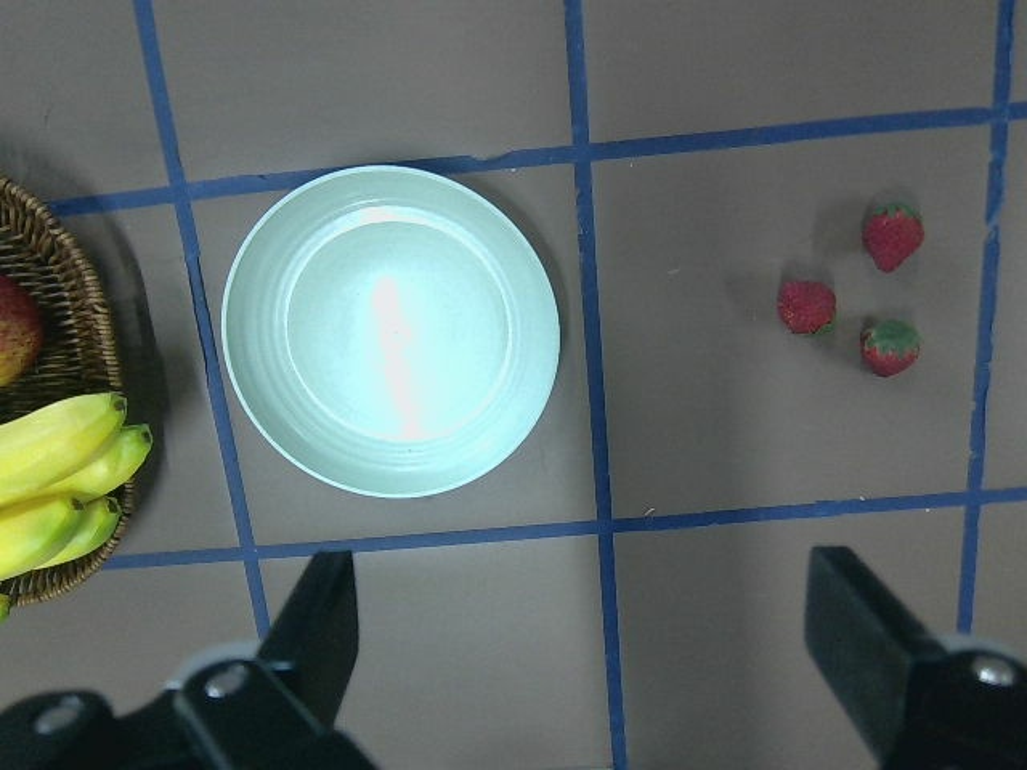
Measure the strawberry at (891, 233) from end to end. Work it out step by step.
Real size ≈ 3.1 cm
Opposite edges: (871, 213), (911, 253)
Size in pixels = √((911 - 871)² + (253 - 213)²) = 57 px
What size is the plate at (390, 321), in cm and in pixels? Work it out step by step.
Real size ≈ 19.6 cm
Opposite edges: (225, 290), (555, 373)
Size in pixels = √((555 - 225)² + (373 - 290)²) = 340 px
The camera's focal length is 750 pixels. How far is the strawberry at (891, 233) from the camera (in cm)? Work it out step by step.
Distance = focal length · real size / size in pixels = 750 · 3.1 / 57 = 40.8 cm
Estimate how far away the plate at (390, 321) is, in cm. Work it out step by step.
Distance = focal length · real size / size in pixels = 750 · 19.6 / 340 = 43.2 cm
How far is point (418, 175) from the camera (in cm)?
41.6
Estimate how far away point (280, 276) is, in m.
0.439
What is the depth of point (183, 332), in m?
0.463
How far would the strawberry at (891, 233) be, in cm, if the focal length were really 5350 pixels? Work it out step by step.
Distance = focal length · real size / size in pixels = 5350 · 3.1 / 57 = 291.0 cm
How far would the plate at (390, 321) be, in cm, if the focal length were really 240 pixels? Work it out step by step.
Distance = focal length · real size / size in pixels = 240 · 19.6 / 340 = 13.8 cm
